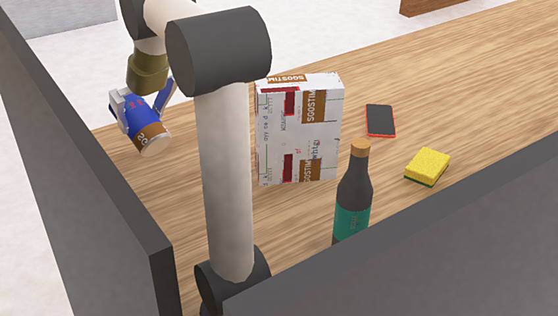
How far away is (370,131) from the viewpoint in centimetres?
126.8

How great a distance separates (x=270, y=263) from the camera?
94.3 cm

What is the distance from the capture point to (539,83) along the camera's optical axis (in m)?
1.488

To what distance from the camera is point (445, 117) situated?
134.0cm

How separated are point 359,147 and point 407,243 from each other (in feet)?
1.660

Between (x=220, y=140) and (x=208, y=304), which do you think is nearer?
(x=220, y=140)

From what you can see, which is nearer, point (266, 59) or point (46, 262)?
point (266, 59)

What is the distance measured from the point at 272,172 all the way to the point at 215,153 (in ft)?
1.583

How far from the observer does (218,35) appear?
0.539 m

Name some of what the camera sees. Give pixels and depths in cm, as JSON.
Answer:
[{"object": "sponge", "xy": [427, 167], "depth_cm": 112.8}, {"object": "phone", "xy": [380, 121], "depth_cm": 130.6}, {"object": "box", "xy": [297, 127], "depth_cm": 104.3}, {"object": "can", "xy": [144, 126], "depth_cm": 98.4}]

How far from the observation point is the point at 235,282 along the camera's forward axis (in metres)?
0.744

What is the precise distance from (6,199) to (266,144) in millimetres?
1437

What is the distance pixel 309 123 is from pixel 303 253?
25.1 cm

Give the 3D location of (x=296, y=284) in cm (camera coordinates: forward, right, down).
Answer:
(29.5, 1.0, 6.9)

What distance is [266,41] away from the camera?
56.0cm

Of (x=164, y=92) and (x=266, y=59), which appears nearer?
(x=266, y=59)

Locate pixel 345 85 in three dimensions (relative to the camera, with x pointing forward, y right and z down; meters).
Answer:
(1.466, 0.179, -0.197)

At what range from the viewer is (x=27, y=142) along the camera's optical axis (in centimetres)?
96.0
